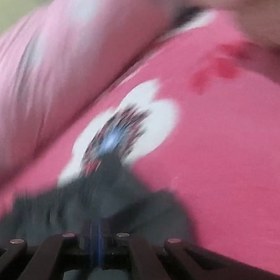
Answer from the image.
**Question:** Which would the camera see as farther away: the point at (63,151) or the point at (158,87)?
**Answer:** The point at (63,151).

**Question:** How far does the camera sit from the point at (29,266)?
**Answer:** 2.5 inches.

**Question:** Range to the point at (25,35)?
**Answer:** 20.2 inches.

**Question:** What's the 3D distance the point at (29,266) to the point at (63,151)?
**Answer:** 16.5 inches.

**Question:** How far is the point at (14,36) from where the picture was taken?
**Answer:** 21.1 inches.

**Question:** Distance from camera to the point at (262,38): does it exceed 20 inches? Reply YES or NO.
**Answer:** NO.

